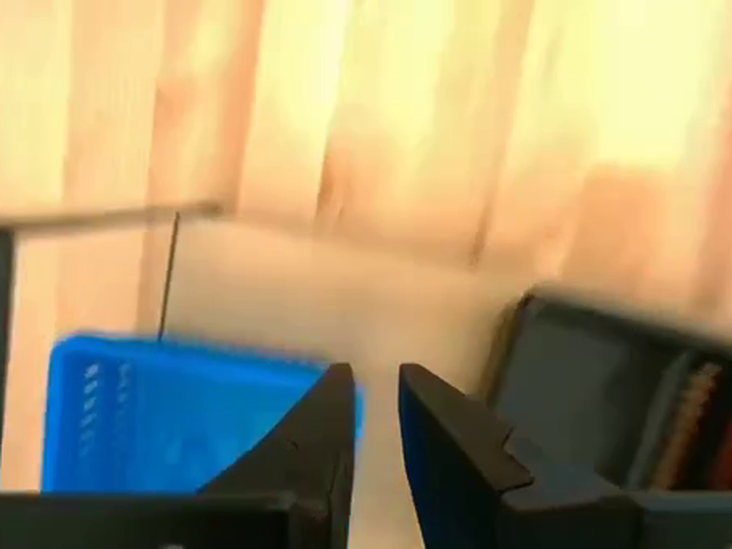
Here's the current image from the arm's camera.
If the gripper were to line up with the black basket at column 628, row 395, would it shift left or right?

Hmm, right.

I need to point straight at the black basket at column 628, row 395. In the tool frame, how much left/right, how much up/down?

Move the gripper 13.1 cm right and 7.8 cm down.

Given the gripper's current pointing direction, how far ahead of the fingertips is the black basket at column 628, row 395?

About 12.2 cm along the axis.

